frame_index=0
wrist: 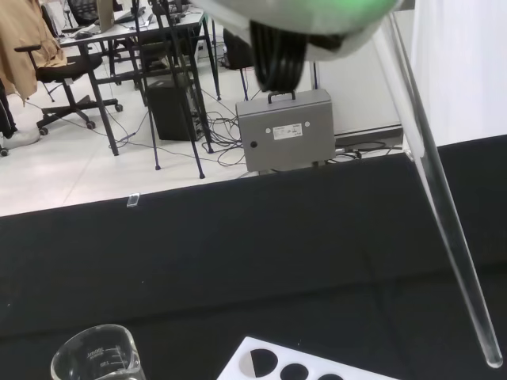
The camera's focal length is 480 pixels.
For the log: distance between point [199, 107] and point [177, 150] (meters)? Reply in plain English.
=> That's roughly 0.30 metres.
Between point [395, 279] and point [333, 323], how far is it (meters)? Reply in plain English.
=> Roughly 0.10 metres in a straight line.
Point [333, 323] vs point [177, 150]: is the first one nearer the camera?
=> yes
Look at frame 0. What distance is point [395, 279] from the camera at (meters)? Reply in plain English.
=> 0.57 metres.
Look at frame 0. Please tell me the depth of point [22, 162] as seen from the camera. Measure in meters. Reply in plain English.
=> The depth is 3.25 metres.
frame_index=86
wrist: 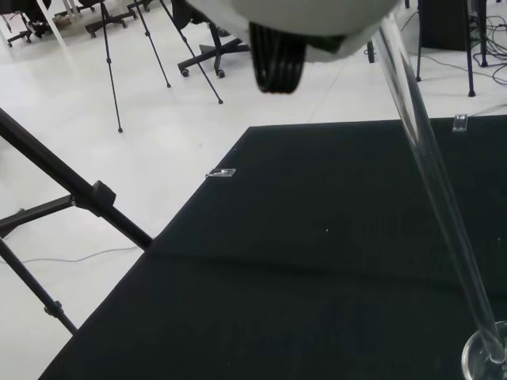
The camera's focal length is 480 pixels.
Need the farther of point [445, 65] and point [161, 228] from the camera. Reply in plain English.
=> Probably point [445, 65].
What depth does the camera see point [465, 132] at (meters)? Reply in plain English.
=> Maybe 0.67 metres.
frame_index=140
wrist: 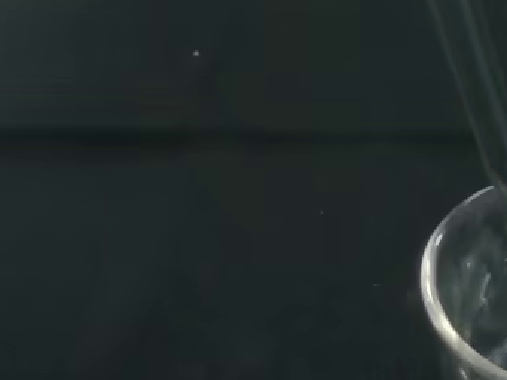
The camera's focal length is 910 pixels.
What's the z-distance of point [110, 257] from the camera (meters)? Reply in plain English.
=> The depth is 0.39 metres.
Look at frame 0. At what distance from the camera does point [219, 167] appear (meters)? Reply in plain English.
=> It's roughly 2.75 metres from the lens.
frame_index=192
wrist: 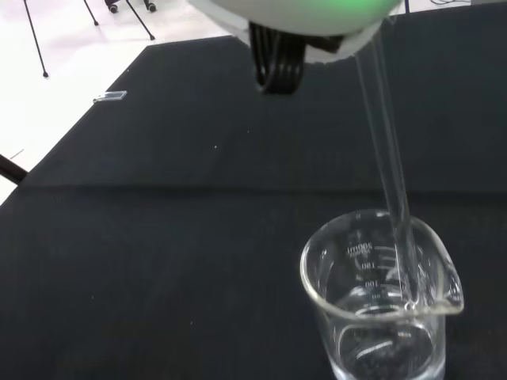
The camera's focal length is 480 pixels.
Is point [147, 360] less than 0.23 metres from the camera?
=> no
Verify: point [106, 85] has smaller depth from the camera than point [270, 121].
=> no
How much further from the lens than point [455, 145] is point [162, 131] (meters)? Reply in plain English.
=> Point [162, 131] sits 0.14 metres further back.
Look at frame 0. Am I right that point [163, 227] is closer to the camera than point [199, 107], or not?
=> yes
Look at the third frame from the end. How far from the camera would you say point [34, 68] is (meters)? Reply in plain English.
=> Approximately 5.01 metres.
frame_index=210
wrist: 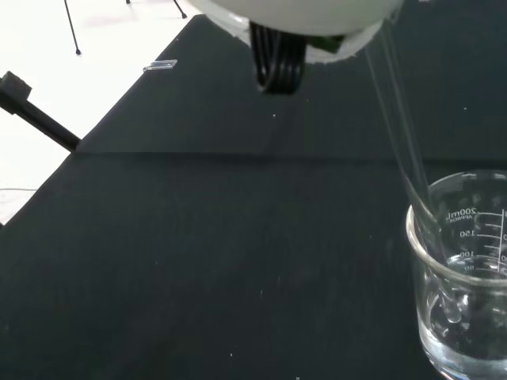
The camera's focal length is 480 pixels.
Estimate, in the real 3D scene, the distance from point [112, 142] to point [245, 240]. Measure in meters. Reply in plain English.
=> It comes to 0.24 metres.
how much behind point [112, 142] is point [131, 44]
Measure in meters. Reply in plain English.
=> Estimated 2.18 metres.
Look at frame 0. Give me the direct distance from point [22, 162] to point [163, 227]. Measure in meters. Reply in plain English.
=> It's about 2.86 metres.
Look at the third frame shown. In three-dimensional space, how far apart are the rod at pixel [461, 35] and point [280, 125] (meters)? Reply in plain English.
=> That's roughly 0.10 metres.
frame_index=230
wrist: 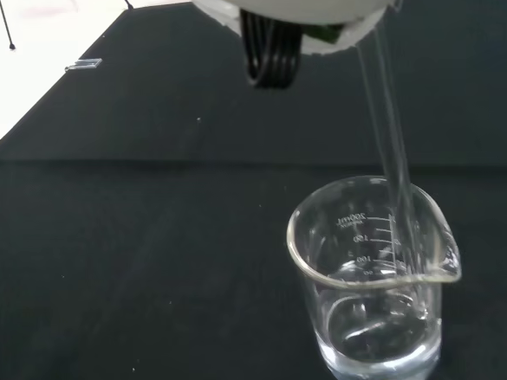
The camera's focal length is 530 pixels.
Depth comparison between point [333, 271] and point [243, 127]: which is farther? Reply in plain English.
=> Looks like point [243, 127].
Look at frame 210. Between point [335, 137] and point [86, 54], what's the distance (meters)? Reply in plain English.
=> Around 2.67 metres.
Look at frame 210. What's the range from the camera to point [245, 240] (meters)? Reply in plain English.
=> It's roughly 0.38 metres from the lens.
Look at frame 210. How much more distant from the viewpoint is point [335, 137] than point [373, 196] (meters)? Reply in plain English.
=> Point [335, 137] sits 0.06 metres further back.
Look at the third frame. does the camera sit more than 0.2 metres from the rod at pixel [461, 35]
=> yes
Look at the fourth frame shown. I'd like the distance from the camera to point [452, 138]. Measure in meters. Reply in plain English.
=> Somewhere near 0.43 metres.
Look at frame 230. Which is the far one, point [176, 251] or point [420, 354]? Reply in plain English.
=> Point [176, 251] is the more distant one.
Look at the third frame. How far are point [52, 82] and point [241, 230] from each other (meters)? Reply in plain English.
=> That's roughly 0.18 metres.
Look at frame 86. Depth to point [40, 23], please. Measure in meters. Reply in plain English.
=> Looks like 6.14 metres.
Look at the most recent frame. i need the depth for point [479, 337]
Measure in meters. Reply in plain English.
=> 0.29 metres from the camera.
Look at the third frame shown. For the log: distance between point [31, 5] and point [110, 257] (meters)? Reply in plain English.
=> That's roughly 0.25 metres.
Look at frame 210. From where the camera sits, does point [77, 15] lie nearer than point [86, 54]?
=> no
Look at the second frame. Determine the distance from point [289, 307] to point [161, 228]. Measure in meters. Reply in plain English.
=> My estimate is 1.60 metres.
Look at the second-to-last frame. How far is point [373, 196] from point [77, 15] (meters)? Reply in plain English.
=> Estimated: 3.45 metres.
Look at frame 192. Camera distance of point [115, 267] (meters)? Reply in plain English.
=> It's 0.41 metres away.
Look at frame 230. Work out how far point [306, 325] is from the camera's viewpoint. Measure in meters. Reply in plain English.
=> It's 0.32 metres away.
